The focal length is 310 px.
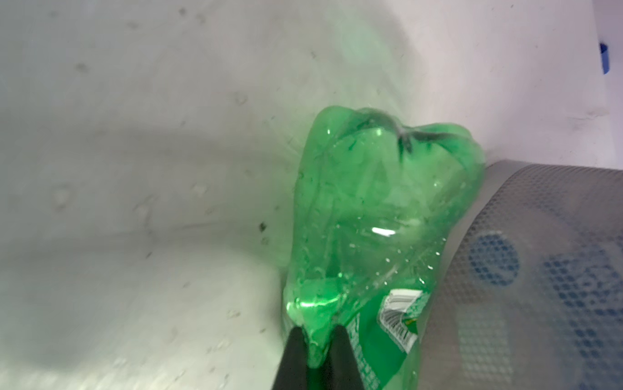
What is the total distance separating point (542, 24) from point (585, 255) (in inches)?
6.09

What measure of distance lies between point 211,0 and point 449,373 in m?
0.171

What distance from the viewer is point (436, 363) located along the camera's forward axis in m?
0.154

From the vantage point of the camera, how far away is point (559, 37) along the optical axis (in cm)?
21.4

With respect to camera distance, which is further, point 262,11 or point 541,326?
point 541,326

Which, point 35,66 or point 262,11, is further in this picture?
point 262,11

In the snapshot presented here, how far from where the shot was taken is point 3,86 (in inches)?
2.58

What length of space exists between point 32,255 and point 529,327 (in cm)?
16.7

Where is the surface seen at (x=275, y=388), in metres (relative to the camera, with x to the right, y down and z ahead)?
(-0.008, 0.041, 0.073)

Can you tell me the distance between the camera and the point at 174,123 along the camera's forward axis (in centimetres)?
8.6

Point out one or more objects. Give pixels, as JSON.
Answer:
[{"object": "green bottle", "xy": [367, 233]}]

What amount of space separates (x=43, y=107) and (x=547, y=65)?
0.282 m

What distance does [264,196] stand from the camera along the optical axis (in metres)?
0.109

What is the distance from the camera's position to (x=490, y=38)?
6.48 inches

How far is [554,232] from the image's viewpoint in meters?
0.140

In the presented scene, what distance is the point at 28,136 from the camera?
0.230ft

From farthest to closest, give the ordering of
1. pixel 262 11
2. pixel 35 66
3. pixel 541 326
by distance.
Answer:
pixel 541 326 > pixel 262 11 > pixel 35 66

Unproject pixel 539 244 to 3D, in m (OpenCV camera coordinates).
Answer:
(0.105, 0.021, 0.140)
